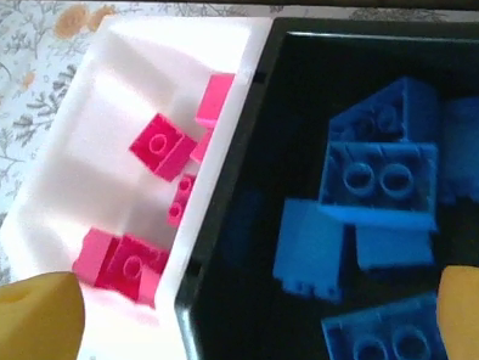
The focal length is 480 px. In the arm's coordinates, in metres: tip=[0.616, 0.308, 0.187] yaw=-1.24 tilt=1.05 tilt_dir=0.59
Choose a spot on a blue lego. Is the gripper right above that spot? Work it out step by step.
Blue lego: at (388, 353)
Going straight down, the gripper lands at: (383, 344)
Gap right in the picture ≈ 0.002 m
Gap up in the picture ≈ -0.004 m
Picture right, in the arm's axes = (cos(yaw), sin(yaw)) = (cos(-1.24), sin(-1.24)) = (0.325, -0.946)
Picture up, in the arm's axes = (-sin(yaw), cos(yaw)) = (0.946, 0.325)
Move = gap right × picture right + gap up × picture up = 0.002 × (0.325, -0.946) + (-0.004) × (0.946, 0.325) = (-0.003, -0.003) m
Target = tip + move = (0.616, 0.308) + (-0.003, -0.003) = (0.613, 0.305) m
Length of the move = √((-0.003)² + (-0.003)²) = 0.004 m
Lined up (within 0.02 m)? 0.004 < 0.02, so yes
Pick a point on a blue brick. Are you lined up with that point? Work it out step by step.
Blue brick: at (379, 185)
Going straight down, the gripper lands at: (383, 344)
Gap right in the picture ≈ 0.010 m
Gap up in the picture ≈ 0.061 m
Picture right, in the arm's axes = (cos(yaw), sin(yaw)) = (cos(-1.24), sin(-1.24)) = (0.325, -0.946)
Picture up, in the arm's axes = (-sin(yaw), cos(yaw)) = (0.946, 0.325)
Move = gap right × picture right + gap up × picture up = 0.010 × (0.325, -0.946) + 0.061 × (0.946, 0.325) = (0.061, 0.010) m
Target = tip + move = (0.616, 0.308) + (0.061, 0.010) = (0.677, 0.318) m
Length of the move = √(0.061² + 0.010²) = 0.062 m
Lined up (within 0.02 m)? 0.062 ≥ 0.02, so no
